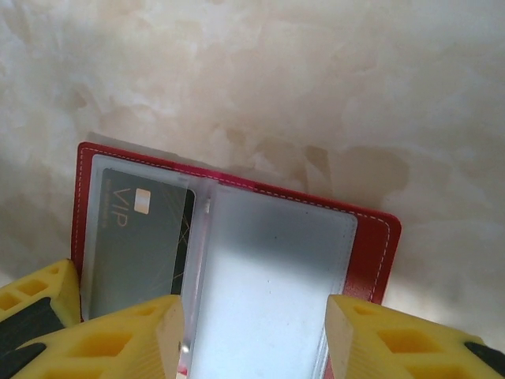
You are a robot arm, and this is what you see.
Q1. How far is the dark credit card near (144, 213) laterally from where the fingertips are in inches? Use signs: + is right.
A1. -2.0

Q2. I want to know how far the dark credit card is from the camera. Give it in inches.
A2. 5.8

